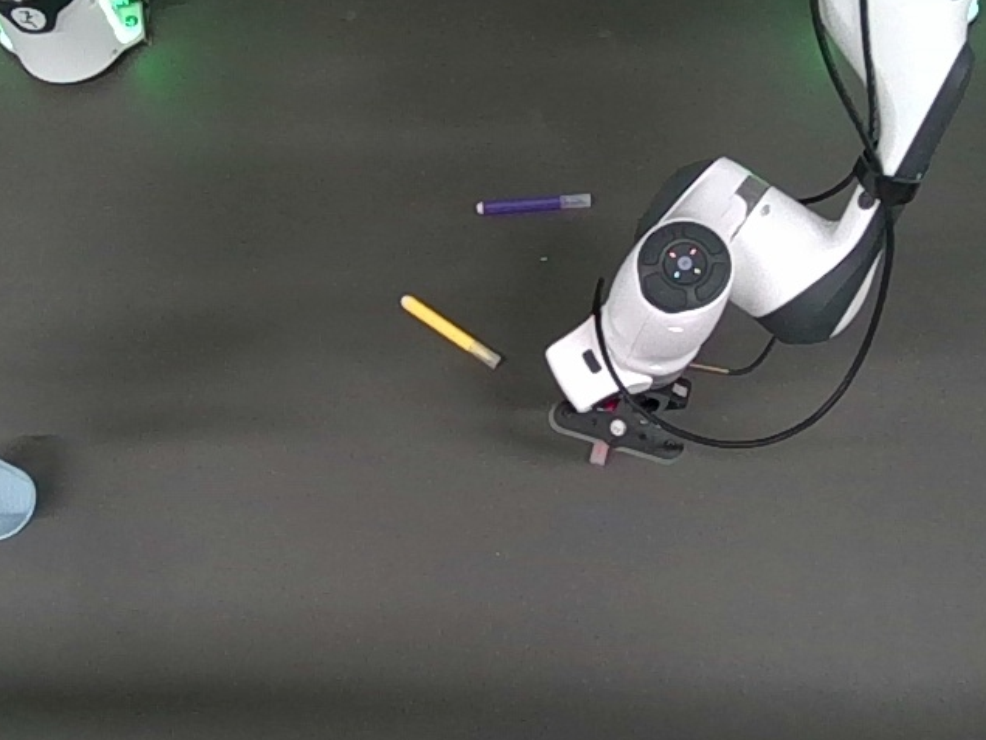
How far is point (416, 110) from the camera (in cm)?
122.2
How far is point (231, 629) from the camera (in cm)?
102.8
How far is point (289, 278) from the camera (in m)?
1.164
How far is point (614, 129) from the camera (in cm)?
121.3
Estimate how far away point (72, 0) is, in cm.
117.8
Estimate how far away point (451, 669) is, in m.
1.004
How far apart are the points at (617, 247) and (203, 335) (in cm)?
48.1
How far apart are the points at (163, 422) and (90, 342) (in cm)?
13.5
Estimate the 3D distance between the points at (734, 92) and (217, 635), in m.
0.858
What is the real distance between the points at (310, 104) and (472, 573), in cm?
60.5
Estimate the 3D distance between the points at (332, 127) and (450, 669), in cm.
64.8
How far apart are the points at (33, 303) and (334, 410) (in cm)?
38.0
